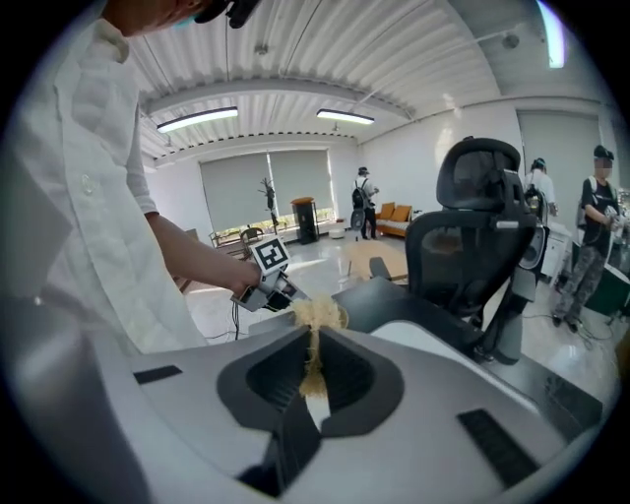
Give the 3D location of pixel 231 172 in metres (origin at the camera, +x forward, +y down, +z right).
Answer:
(2.883, -1.821, -1.959)

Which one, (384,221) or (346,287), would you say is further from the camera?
(384,221)

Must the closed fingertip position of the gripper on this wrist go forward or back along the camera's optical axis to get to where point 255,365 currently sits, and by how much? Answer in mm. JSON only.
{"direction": "back", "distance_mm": 57}

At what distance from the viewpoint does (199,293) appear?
1.981 meters

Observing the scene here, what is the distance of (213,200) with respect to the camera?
9.437ft

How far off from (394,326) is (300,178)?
12.654ft

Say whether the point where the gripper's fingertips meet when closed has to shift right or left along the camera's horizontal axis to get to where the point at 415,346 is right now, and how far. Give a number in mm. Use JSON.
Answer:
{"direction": "right", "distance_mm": 221}

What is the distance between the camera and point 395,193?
3428 mm

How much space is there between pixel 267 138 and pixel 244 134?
1.742 ft

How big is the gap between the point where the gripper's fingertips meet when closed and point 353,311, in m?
0.329

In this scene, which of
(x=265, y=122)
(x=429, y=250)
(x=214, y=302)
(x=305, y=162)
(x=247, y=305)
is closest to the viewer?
(x=247, y=305)

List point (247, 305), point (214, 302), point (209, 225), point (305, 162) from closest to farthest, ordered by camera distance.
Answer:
point (247, 305)
point (214, 302)
point (209, 225)
point (305, 162)

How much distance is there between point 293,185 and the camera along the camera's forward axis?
11.500ft

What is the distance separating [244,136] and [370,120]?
2737 millimetres

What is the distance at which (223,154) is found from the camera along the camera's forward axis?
2661 millimetres

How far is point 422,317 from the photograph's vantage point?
1.039 ft

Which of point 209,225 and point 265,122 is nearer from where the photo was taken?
point 265,122

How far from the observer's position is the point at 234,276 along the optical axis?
0.268m

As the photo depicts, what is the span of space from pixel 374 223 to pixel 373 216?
7.51 inches

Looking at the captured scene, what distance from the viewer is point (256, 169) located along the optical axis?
10.094ft

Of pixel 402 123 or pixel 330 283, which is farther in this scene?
pixel 402 123

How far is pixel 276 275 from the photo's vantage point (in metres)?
0.281

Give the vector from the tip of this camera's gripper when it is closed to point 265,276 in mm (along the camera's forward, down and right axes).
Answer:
(166, -7, -93)

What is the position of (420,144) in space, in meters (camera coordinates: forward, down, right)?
(2.430, -2.372, 2.263)

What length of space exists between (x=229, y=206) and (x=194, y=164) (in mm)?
1294

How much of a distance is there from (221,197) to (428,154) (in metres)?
4.657

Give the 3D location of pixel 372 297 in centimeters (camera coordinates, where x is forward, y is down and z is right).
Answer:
(43.5, 14.1, 17.1)
